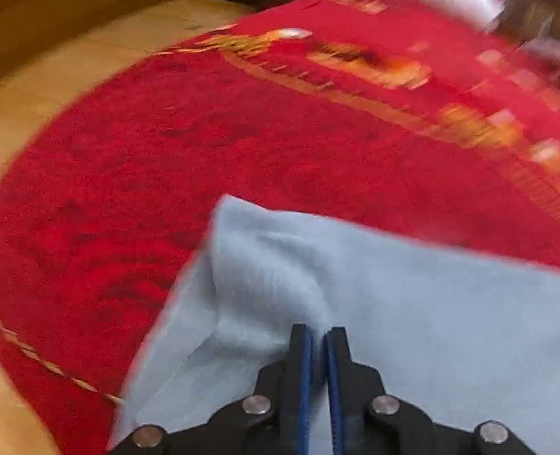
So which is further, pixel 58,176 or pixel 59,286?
pixel 58,176
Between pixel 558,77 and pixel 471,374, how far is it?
approximately 61.1 inches
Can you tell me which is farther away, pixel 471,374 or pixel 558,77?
pixel 558,77
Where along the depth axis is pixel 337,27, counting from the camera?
approximately 20.2 inches
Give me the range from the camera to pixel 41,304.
approximately 5.2 inches
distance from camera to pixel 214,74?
approximately 11.6 inches
